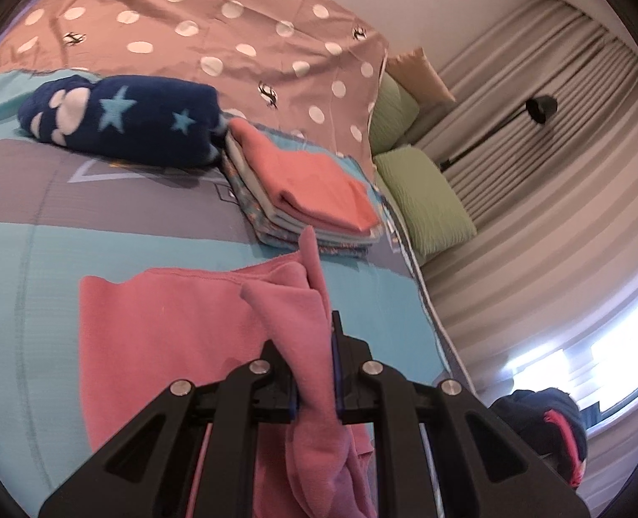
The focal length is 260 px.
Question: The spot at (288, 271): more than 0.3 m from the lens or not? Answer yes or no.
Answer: No.

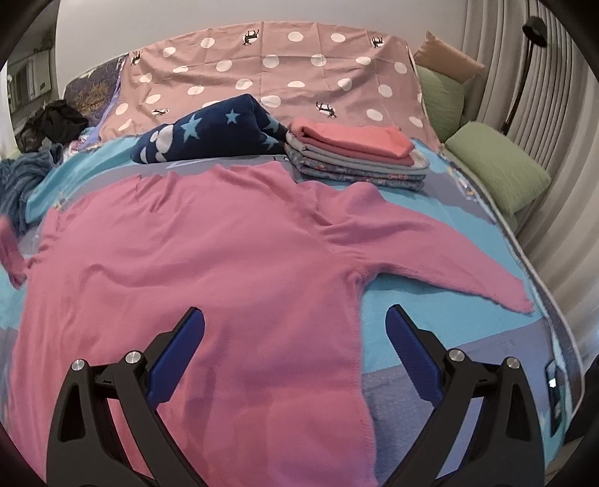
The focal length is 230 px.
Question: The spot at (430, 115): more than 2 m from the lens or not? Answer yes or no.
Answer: No.

